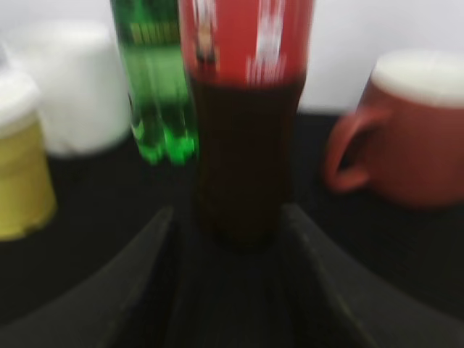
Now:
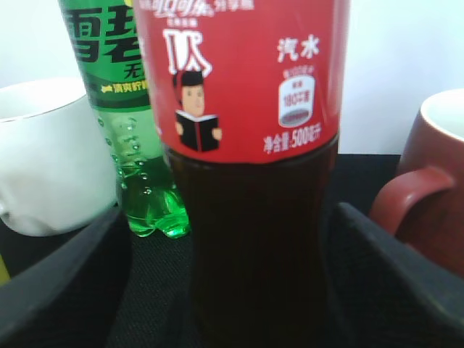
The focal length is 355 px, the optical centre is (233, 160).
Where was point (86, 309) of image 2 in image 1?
on the gripper
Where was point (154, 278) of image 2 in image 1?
[163, 188]
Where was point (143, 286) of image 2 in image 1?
[154, 192]
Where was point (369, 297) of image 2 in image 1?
on the gripper
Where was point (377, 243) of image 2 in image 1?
on the gripper
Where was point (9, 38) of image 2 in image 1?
out of view
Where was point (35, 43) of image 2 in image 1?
out of view
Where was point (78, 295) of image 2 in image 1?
on the gripper
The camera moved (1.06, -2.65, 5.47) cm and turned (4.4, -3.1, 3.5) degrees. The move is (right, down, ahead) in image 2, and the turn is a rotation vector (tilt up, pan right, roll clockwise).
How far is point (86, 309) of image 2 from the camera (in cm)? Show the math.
Match in image 1: it moves with the camera, so can't triangulate
Depth by eye ~ 9.0 cm
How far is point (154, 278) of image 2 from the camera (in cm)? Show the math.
Match in image 1: (163, 188)
Lens distortion: small
With the camera's turn undone = (163, 188) rotated by (-4.4, 3.1, -3.5) degrees = (185, 219)
Disparity in y = 219 - 278 = -59 px
Pixels from centre = 219 - 160 = 59 px
Depth = (focal length * move down - pixels from centre * move ahead) / disparity = (355 * (-2.65) - 59 * 5.47) / (-59) = (-940.75 - 322.73) / (-59) = -1263.48 / (-59) = 21.4 cm
